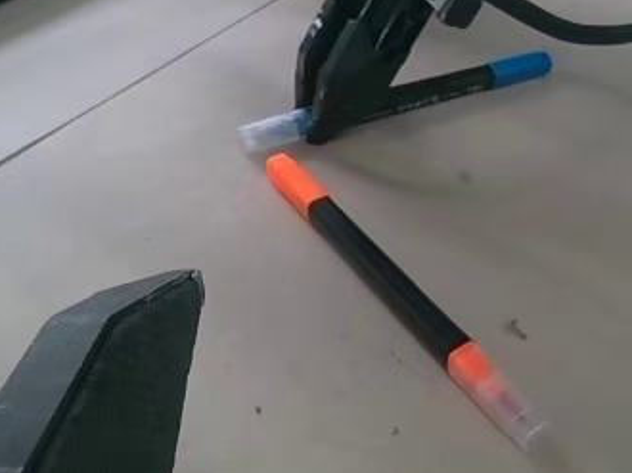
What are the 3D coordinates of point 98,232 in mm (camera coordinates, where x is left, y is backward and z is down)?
(75, -270, -1)

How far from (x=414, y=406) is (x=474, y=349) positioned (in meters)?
0.024

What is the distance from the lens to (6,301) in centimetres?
24.7

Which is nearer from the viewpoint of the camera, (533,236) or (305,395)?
(305,395)

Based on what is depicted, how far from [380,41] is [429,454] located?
0.507 ft

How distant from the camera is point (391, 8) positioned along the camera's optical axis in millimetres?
270

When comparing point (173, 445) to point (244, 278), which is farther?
point (244, 278)

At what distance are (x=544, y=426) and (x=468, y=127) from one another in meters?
0.143

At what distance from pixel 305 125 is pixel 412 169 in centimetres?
4.8

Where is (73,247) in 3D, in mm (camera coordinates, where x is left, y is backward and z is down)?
(82, -265, 4)

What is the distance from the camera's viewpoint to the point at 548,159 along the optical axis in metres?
0.286

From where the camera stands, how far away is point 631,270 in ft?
0.783

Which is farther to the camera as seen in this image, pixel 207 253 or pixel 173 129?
pixel 173 129

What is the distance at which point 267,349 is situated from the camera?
0.226 meters

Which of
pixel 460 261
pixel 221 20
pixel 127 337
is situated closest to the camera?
pixel 127 337

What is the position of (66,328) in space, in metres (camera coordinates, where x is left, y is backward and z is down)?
(0.025, -0.078, 0.009)

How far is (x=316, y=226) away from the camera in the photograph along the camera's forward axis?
0.861 ft

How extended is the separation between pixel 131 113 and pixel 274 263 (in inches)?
4.48

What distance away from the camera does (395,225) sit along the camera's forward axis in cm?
26.4

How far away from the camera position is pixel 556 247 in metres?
0.250

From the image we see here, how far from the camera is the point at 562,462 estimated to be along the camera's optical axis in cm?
19.1

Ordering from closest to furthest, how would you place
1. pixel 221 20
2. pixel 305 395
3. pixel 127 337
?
pixel 127 337
pixel 305 395
pixel 221 20

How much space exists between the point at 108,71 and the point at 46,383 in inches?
11.95
